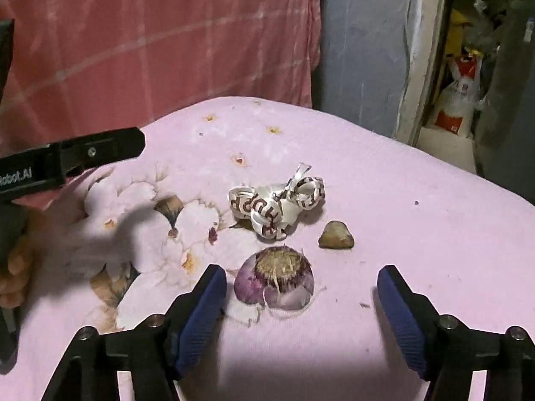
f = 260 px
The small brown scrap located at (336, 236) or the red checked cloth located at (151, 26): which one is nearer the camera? The small brown scrap.
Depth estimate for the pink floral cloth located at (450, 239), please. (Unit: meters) About 0.150 m.
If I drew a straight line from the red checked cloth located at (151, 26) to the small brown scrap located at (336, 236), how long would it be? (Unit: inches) About 11.6 in.
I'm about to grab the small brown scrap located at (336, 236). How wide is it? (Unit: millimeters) About 18 mm.
